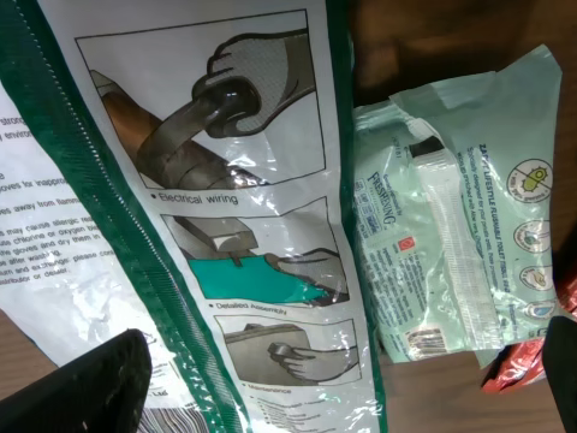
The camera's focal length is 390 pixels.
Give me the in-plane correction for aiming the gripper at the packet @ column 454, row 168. 1.3 in to the right; 1.4 in up
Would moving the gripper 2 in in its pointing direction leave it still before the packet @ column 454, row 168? No
